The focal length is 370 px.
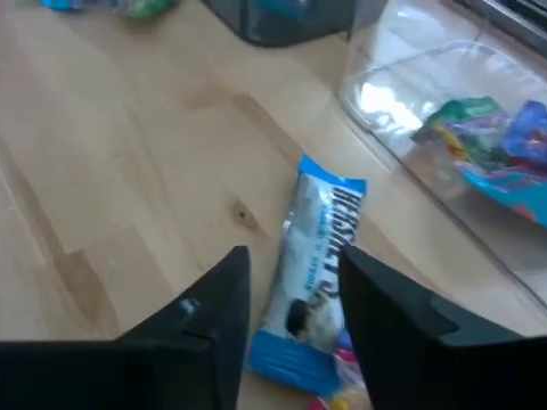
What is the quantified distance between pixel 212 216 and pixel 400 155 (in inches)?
4.04

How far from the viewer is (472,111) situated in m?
0.20

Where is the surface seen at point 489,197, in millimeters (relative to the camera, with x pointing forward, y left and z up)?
(173, -100, 3)

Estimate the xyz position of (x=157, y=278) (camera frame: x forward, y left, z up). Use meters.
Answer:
(0.138, 0.043, -0.027)

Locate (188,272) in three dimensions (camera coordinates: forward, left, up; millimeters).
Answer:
(142, 32, -26)

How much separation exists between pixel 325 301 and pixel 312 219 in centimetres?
3.4

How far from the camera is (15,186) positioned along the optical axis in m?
0.15

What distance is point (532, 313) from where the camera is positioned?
15.2 cm

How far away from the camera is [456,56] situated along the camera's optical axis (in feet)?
0.85

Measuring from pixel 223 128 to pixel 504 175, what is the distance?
0.14 m

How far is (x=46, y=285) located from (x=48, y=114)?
0.09 meters

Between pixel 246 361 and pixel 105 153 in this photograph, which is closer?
pixel 246 361

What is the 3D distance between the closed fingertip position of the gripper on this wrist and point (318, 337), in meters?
0.03

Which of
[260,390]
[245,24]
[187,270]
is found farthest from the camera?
[245,24]

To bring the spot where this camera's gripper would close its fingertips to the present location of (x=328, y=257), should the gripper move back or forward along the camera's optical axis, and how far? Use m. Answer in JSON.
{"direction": "forward", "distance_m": 0.028}

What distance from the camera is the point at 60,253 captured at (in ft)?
0.46

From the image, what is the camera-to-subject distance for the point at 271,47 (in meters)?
0.23

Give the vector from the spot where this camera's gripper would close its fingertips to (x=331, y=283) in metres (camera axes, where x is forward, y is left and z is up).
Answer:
(0.022, -0.011, -0.010)

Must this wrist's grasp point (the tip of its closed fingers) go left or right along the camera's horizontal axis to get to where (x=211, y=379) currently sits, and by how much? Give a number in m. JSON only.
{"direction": "left", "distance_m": 0.018}

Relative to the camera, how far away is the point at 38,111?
17.8 centimetres

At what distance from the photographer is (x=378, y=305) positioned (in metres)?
0.08

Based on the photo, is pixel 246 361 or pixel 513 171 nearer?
pixel 246 361

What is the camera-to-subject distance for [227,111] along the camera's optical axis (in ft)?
0.64

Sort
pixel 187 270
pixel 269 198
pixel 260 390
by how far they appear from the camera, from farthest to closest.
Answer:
1. pixel 269 198
2. pixel 187 270
3. pixel 260 390

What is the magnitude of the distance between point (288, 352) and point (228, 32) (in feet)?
0.66

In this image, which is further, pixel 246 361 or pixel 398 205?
pixel 398 205

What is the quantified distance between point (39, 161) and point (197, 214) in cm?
7.5
